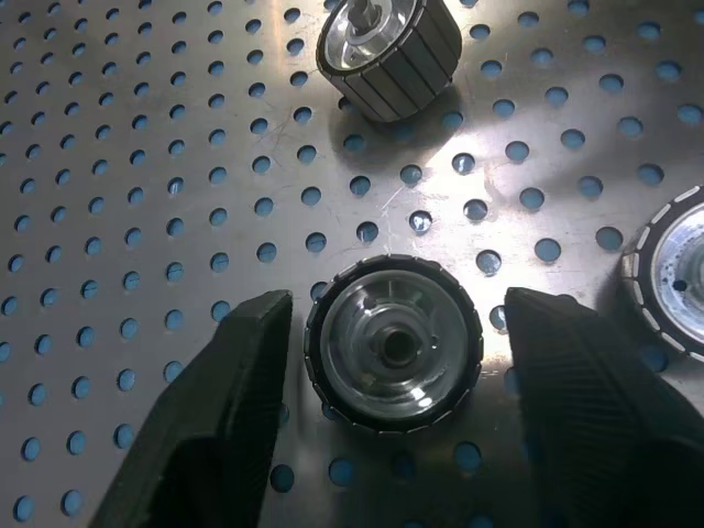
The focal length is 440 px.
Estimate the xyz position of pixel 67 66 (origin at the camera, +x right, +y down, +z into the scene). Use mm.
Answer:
(-118, -83, 176)

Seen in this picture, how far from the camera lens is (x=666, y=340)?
3.43 inches

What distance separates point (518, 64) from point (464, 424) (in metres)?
0.11

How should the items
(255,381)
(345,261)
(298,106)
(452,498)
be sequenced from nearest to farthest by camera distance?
(255,381) → (452,498) → (345,261) → (298,106)

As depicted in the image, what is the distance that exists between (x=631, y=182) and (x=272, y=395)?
10.4cm

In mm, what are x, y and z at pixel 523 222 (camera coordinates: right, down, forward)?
(46, -12, 115)

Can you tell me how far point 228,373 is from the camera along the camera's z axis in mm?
70

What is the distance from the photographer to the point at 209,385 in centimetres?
6.8

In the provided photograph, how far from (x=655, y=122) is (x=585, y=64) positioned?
0.03 m

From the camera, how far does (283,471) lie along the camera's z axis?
0.11m

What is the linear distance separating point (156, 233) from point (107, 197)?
2.8 cm

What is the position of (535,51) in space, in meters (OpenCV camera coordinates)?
(0.056, -0.066, 0.130)

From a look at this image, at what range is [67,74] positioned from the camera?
175mm

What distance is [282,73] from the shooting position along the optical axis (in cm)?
14.9

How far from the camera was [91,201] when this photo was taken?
0.491 ft

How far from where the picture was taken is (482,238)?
116 mm

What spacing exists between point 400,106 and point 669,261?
77mm

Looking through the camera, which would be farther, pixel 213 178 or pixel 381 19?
pixel 213 178

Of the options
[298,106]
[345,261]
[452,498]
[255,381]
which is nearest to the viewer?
[255,381]

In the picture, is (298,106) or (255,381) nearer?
(255,381)

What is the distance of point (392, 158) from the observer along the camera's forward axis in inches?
5.10

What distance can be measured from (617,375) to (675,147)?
0.08m
